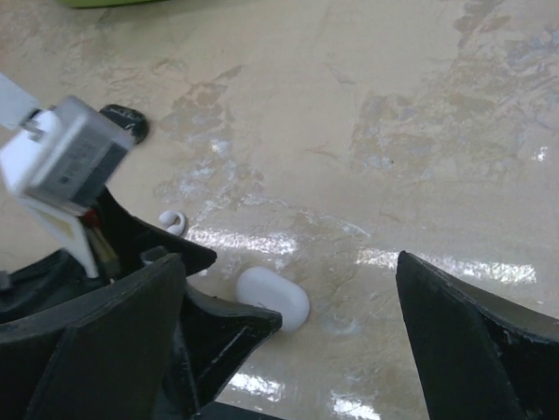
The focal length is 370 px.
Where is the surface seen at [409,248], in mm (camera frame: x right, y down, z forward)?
(107, 32, 299)

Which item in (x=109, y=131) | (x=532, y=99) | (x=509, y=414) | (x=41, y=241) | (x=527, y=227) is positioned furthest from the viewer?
(x=41, y=241)

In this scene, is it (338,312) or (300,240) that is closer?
(338,312)

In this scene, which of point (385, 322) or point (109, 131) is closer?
point (109, 131)

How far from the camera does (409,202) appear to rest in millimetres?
310

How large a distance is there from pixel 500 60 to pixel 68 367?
384 millimetres

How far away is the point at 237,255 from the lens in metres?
0.34

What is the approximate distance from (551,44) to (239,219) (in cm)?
31.9

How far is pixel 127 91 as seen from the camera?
45.7 centimetres

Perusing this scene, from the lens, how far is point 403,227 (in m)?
0.31

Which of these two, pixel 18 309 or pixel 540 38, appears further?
pixel 540 38

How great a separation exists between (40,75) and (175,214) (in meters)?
0.33

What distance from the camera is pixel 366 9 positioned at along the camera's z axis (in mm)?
384

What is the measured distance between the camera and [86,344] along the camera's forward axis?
0.08 meters

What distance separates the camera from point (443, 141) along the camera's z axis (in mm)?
317

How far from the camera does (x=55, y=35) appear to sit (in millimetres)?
538

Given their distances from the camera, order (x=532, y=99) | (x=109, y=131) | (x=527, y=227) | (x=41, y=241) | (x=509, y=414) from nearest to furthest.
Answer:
(x=509, y=414) < (x=109, y=131) < (x=527, y=227) < (x=532, y=99) < (x=41, y=241)

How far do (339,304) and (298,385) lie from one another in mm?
74

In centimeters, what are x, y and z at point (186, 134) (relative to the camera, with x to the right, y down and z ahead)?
(-10.2, -8.2, 40.7)

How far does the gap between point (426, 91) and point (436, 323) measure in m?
0.29

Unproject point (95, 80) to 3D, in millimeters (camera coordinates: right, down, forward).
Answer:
(-237, -167, 482)

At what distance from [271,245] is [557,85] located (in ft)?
0.92

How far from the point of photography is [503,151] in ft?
0.98
